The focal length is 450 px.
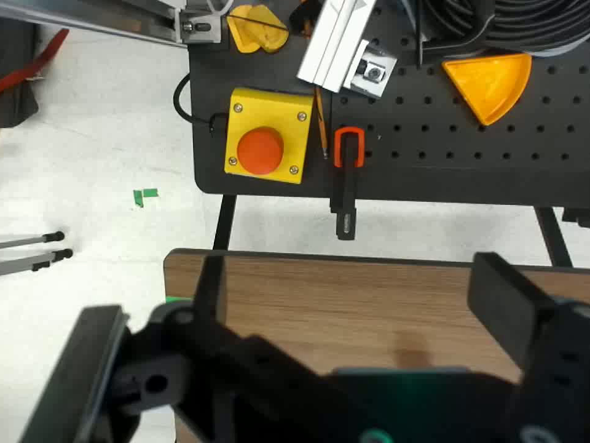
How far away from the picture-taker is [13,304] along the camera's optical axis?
4.754ft

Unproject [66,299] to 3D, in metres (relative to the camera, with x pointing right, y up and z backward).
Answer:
(-0.740, -0.251, -1.419)

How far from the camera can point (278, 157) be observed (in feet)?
1.22

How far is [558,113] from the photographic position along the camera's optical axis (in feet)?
1.37

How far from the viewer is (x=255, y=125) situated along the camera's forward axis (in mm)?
398

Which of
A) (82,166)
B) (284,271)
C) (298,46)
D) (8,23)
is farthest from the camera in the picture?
(82,166)

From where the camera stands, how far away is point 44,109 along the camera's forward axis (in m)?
1.22

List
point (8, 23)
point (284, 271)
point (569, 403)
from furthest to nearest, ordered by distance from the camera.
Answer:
point (8, 23) > point (284, 271) > point (569, 403)

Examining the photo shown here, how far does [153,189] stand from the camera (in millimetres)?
1269

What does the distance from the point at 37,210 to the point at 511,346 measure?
145.8cm

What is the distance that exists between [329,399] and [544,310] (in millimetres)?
79

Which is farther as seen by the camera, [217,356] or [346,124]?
[346,124]

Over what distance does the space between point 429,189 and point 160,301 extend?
1117 millimetres

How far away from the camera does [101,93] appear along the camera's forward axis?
119.6cm

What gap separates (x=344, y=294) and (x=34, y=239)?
110.6 centimetres

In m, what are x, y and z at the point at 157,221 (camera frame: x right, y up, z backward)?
(-0.404, -0.001, -1.298)

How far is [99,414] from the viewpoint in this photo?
8.2 cm

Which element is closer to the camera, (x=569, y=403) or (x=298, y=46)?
(x=569, y=403)

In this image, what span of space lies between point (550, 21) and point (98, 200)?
1.22m

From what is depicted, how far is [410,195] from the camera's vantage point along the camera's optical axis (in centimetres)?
46.0

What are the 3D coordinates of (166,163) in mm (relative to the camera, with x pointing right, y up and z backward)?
(-358, 162, -1241)

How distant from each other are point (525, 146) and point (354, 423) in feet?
1.38
